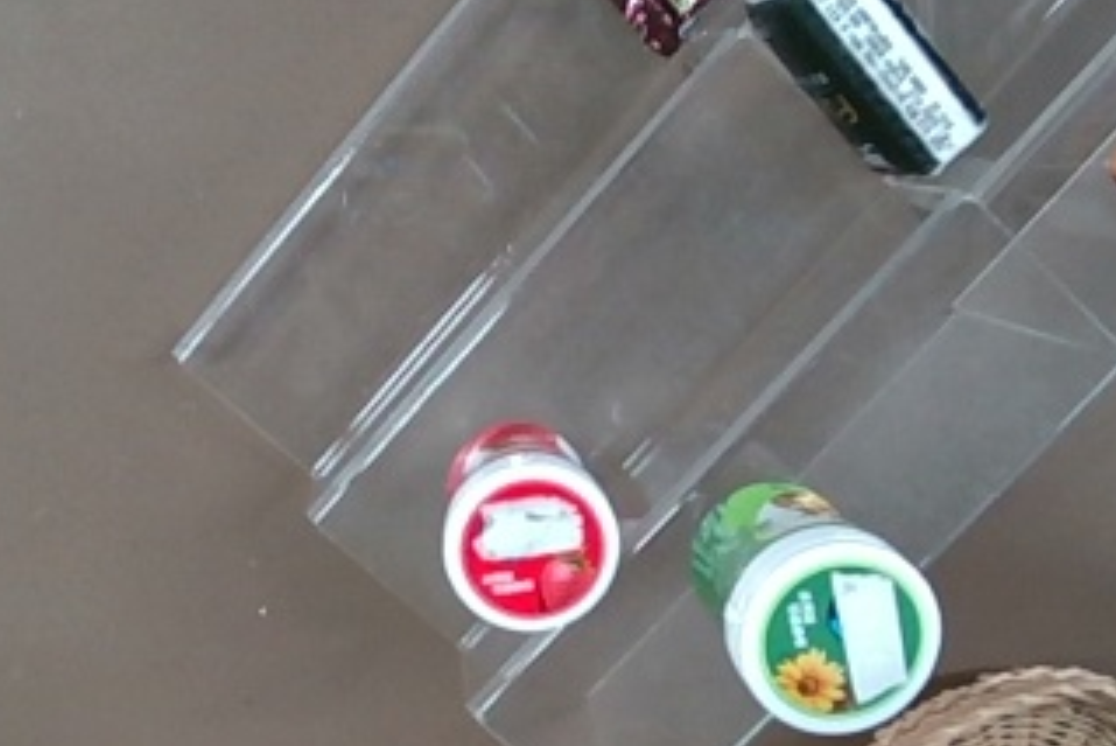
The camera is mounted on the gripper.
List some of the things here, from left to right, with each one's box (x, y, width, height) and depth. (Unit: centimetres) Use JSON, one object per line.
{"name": "white tub with red label", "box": [444, 424, 179, 210], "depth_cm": 41.9}
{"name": "white tub with green label", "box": [693, 483, 248, 252], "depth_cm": 35.8}

